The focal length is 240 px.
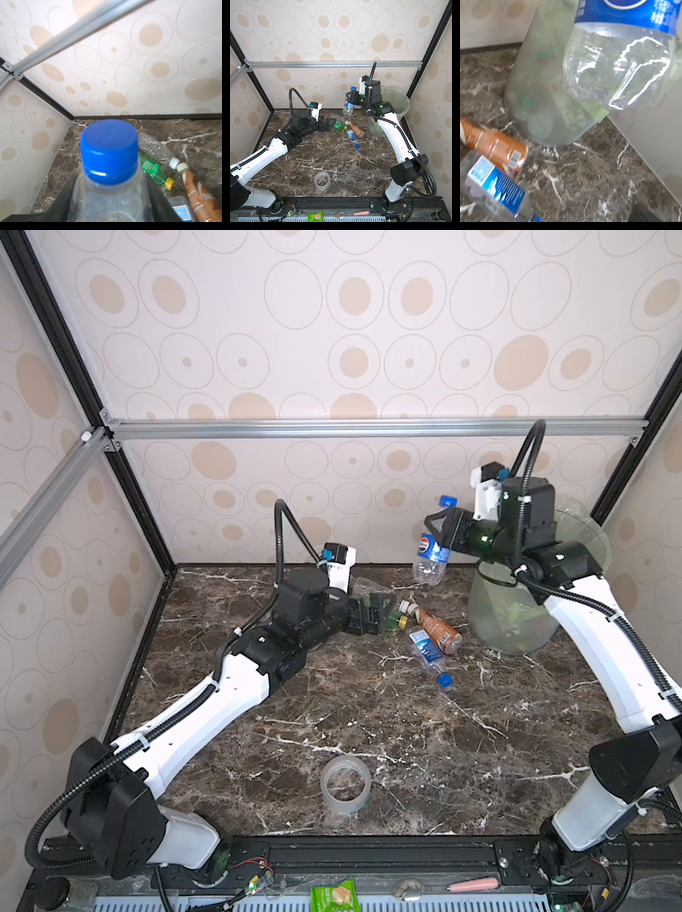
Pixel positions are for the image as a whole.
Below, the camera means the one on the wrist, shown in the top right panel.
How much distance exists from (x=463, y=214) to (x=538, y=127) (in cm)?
20.7

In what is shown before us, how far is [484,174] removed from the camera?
364 millimetres

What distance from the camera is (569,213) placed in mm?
484

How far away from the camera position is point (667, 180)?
76.7cm

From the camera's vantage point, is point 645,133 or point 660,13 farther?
point 645,133

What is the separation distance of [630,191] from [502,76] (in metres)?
0.385

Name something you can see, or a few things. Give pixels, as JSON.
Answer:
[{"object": "clear bottle", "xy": [624, 69]}]

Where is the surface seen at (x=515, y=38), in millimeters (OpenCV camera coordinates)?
(-177, -215, 720)

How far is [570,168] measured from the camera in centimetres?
54.4

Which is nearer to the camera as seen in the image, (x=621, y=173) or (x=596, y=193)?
(x=596, y=193)

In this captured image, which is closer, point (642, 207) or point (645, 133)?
point (642, 207)

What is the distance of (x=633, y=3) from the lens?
134 millimetres

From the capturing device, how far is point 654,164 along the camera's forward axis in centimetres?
77.5

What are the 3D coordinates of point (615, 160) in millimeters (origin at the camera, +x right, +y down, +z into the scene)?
(98, 110, 644)

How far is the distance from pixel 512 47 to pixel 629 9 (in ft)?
1.975

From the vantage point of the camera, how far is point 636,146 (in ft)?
2.600

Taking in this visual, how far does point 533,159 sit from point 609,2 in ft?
1.338

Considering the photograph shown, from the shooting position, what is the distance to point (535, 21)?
0.430 meters
